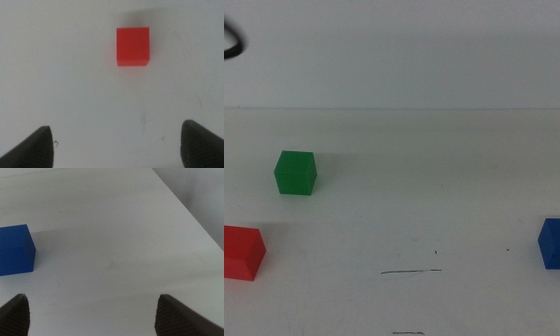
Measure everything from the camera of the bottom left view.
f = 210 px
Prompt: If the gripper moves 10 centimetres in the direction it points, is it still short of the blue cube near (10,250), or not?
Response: Yes

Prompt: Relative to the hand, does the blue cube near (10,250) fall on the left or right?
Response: Left, that's it.

